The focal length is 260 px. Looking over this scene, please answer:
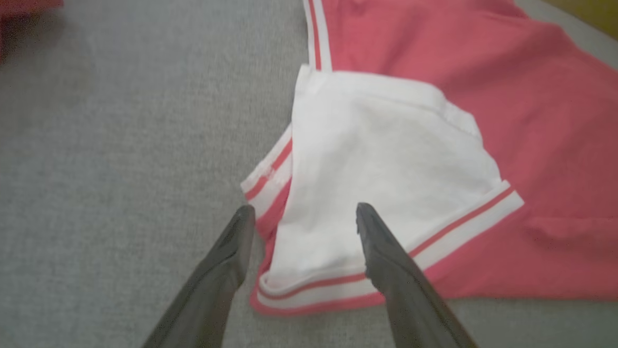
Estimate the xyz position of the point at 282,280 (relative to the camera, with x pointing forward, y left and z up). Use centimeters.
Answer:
(11.0, 1.2, -4.7)

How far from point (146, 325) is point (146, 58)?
13.8 cm

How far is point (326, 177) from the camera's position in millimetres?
129

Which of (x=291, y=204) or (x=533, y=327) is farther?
(x=533, y=327)

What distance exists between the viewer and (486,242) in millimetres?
148

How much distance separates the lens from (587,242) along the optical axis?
0.562 ft

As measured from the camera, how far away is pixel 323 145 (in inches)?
5.12

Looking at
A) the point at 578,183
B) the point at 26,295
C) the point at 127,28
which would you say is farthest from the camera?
the point at 578,183

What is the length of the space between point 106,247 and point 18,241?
0.117 ft

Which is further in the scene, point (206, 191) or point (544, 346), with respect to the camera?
point (544, 346)

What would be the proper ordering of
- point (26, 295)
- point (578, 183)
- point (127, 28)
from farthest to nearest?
point (578, 183) > point (127, 28) > point (26, 295)

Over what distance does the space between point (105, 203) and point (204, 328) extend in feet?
0.301

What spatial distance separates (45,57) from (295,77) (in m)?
0.135

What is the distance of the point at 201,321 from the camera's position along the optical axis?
58 mm

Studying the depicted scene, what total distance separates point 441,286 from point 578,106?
0.225 m

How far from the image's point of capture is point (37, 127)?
11.7 centimetres

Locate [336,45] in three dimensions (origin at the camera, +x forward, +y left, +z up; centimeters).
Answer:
(17.7, -1.9, 8.6)

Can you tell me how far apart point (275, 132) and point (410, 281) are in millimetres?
105

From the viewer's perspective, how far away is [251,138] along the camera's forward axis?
14.2 cm

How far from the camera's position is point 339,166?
0.438 feet

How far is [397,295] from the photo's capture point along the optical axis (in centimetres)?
7.0

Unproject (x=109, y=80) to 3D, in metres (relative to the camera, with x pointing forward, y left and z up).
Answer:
(0.134, 0.105, 0.050)

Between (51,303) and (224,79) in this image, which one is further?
(224,79)
